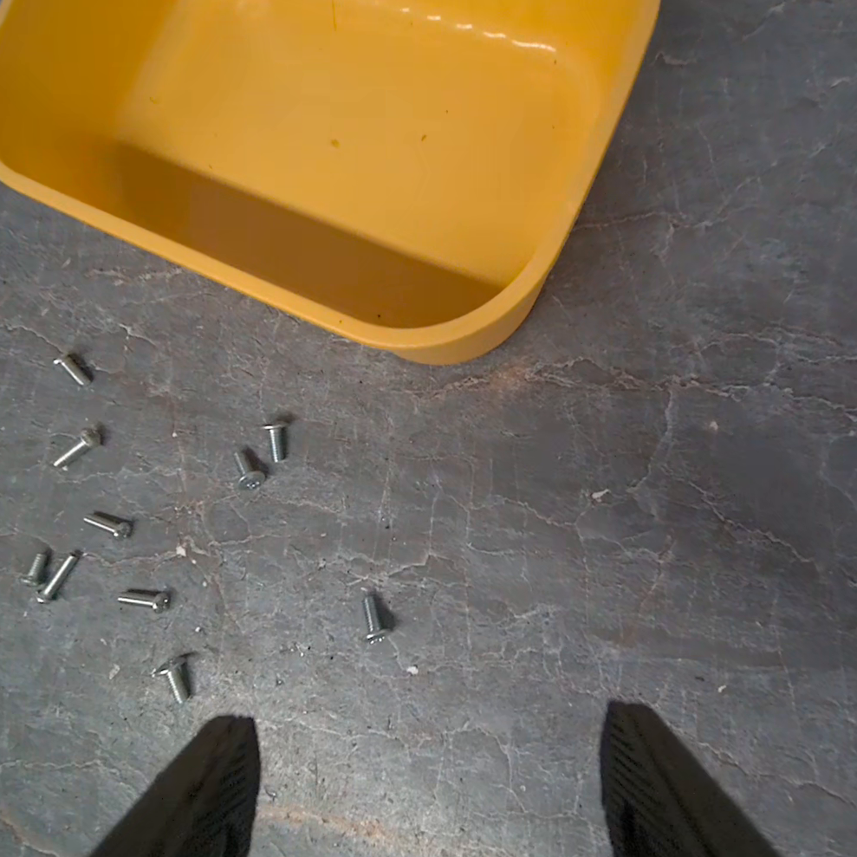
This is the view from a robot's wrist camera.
Is the tiny silver-grey metal screws at x=108, y=524 sitting left or right of the fingertips? -> Left.
Where along the depth axis is the tiny silver-grey metal screws at x=108, y=524, counting from the camera in cm? -> ~25.6 cm.
